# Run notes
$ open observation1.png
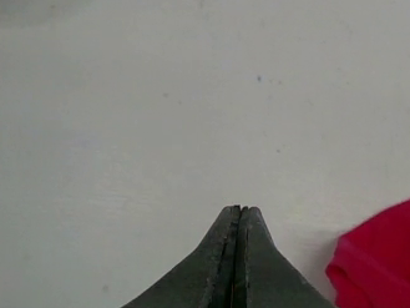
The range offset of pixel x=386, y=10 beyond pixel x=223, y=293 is 32.4 centimeters.
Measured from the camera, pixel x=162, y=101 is 39.9 centimeters away.
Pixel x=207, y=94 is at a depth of 39.9 centimeters.
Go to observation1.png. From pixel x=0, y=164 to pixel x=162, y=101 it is 13.1 centimeters.
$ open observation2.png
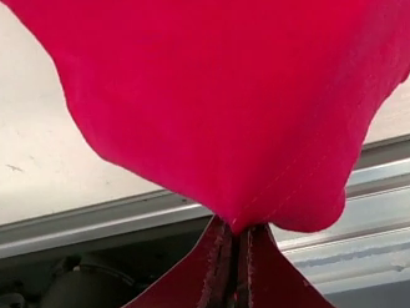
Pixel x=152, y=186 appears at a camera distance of 28.4 centimeters.
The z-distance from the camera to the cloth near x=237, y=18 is 20.1 centimeters.
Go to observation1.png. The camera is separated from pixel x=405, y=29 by 40.7 centimeters.
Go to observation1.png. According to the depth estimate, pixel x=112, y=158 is 38.9 centimeters from the camera.
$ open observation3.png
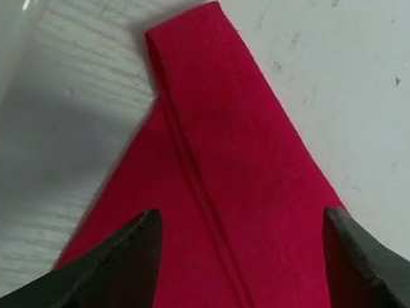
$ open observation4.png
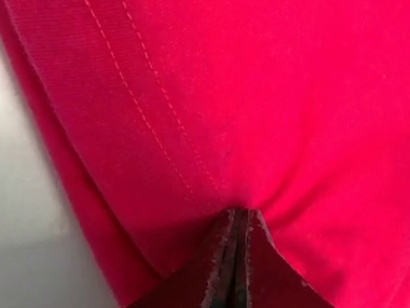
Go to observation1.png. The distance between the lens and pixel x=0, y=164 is 39.1 centimeters.
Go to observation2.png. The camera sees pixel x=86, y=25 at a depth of 21.8 centimeters.
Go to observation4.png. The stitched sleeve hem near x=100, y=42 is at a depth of 11.7 centimeters.
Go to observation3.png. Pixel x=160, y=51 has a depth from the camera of 15.8 centimeters.
